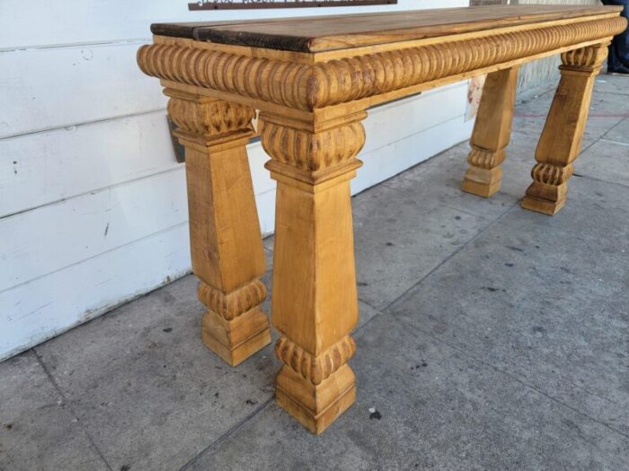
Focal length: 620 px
> Depth to the wooden plank top at [370, 26], please. [metres] Roughly is fine. Answer in JSON.
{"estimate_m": 2.0}
> With the point at [215, 54] as zero, what's the depth of the point at [117, 164], in metres? Roughly is fine. Answer in JSON.
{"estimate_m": 0.9}
> Camera-to-point at [36, 33] range, in metres? Roughly is fine. Answer in JSON.
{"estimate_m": 2.4}
> Distance from the point at [16, 215] to the wooden plank top at [370, 26], in metres? Roughly is fine. Answer in JSON.
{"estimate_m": 1.6}
